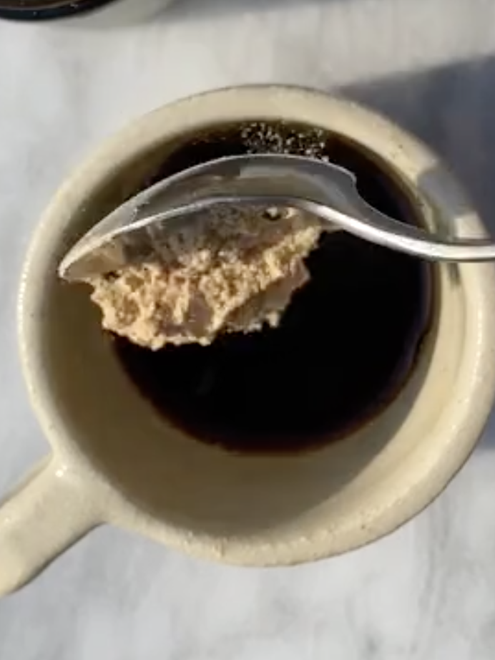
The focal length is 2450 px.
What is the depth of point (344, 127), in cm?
42.6
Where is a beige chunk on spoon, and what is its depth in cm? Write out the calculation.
Position in the image: (210, 279)
Edge pixels: (103, 320), (320, 234)
Apparent span = sqrt((320 - 103)**2 + (320 - 234)**2) = 233 px
Real span ~ 4.2 cm
Depth = focal length * real span / apparent span = 2450 * 4.2 / 233 = 44.2 cm
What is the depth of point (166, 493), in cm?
44.7
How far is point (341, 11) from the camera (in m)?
0.469
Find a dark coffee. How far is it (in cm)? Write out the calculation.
Position in the image: (312, 335)
Edge pixels: (232, 449), (383, 169)
Apparent span = sqrt((383 - 232)**2 + (449 - 169)**2) = 318 px
Real span ~ 6.1 cm
Depth = focal length * real span / apparent span = 2450 * 6.1 / 318 = 47.0 cm
